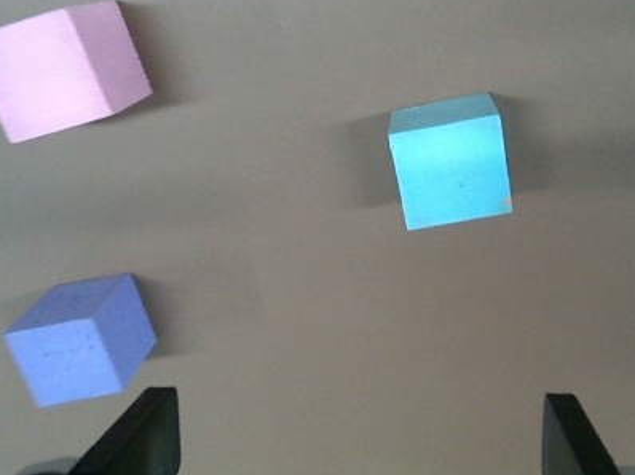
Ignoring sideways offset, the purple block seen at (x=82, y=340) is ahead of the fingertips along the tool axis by 22.3 centimeters.
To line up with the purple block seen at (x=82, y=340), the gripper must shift left.
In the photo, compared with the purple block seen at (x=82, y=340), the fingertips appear lower.
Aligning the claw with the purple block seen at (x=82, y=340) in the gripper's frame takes 19.3 centimeters left and 5.3 centimeters down.
